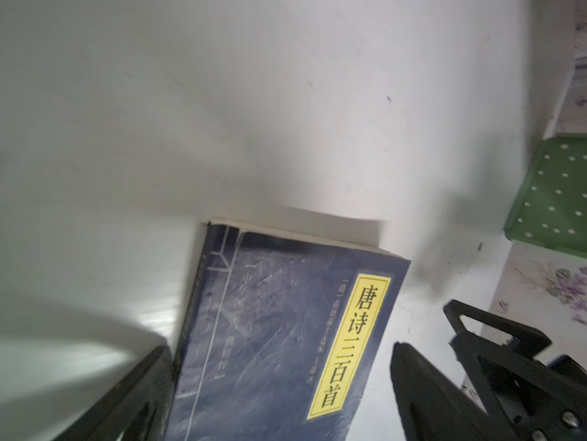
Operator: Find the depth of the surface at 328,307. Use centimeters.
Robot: 13.3
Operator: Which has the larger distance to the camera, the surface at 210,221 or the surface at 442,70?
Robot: surface at 442,70
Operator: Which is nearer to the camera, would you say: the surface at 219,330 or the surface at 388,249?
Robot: surface at 219,330
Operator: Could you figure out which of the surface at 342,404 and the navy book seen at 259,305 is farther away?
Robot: surface at 342,404
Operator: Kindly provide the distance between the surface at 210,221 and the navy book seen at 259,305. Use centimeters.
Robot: 4.1
